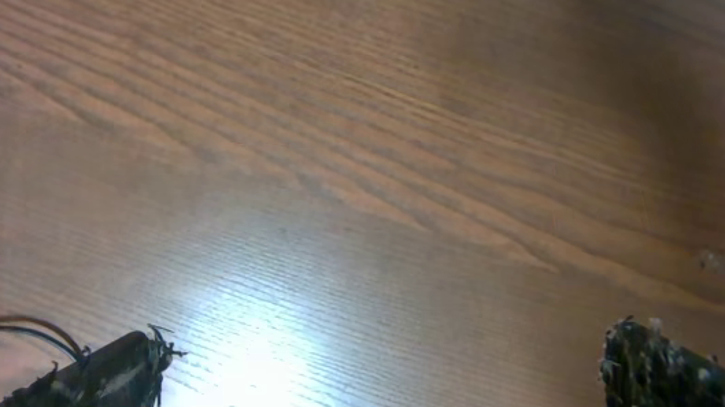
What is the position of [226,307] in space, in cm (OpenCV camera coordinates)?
(-10.3, 7.9, 34.0)

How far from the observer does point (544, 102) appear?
32.8cm

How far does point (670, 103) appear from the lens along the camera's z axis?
0.33 m

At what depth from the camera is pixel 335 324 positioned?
13.31 inches

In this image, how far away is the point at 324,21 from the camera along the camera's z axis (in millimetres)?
331

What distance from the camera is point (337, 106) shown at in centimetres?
33.2

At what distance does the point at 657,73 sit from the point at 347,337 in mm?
305

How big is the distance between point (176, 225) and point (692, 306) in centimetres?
39.8

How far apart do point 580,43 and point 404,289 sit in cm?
22.5

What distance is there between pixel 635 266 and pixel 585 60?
0.16 metres

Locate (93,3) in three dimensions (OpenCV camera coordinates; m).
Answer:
(-0.199, -0.148, 0.334)

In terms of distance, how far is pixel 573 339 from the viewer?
1.095 ft

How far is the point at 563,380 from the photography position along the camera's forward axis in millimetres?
335

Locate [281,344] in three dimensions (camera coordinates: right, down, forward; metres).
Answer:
(-0.062, 0.108, 0.340)

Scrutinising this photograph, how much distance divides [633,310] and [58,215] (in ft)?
1.46

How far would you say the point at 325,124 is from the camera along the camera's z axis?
0.33m

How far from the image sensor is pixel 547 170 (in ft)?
1.08

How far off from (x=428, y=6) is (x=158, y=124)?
0.718 feet
